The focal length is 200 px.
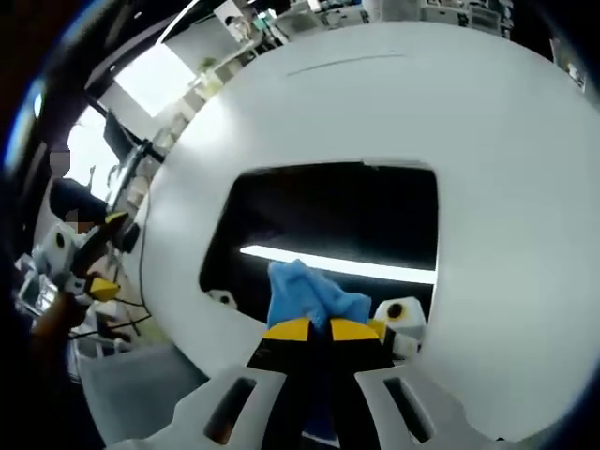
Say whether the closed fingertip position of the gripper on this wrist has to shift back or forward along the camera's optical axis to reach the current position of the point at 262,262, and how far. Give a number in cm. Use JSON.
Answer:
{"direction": "forward", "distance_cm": 4.5}

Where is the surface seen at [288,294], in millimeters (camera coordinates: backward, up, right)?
(-116, -40, -14)

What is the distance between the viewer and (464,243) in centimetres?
11.3

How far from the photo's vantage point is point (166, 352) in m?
0.167

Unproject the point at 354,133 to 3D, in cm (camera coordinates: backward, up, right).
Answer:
(-19.8, 10.7, 4.9)

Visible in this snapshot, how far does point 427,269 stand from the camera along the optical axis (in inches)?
4.55

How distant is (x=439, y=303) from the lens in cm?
10.7

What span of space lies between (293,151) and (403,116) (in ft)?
0.453

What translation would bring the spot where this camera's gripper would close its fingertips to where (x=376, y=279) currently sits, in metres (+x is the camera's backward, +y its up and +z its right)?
(-0.001, 0.021, 0.034)

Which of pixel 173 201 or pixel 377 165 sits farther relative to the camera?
pixel 173 201

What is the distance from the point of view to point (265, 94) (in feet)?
1.196

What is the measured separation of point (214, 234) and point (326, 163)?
153 millimetres

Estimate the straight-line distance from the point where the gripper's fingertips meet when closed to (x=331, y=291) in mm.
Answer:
23

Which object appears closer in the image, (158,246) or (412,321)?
(412,321)

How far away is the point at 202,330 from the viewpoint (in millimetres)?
177

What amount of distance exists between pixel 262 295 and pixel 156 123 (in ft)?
16.636

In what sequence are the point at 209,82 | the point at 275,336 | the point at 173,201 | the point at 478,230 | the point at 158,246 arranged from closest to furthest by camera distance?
the point at 275,336, the point at 478,230, the point at 158,246, the point at 173,201, the point at 209,82

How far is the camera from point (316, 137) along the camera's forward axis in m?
0.220

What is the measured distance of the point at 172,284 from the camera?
0.230m

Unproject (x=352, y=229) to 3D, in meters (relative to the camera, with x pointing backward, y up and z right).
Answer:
(-0.151, 0.001, 0.033)

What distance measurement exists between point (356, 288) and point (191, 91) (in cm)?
501.1

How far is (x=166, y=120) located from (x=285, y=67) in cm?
466.2

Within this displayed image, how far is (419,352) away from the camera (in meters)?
0.097

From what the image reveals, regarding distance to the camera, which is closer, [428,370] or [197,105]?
[428,370]

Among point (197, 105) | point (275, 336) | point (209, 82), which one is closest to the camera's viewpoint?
point (275, 336)

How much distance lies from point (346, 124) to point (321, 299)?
0.198m

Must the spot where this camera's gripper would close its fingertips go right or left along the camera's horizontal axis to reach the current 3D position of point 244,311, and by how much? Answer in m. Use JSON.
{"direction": "left", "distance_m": 0.071}
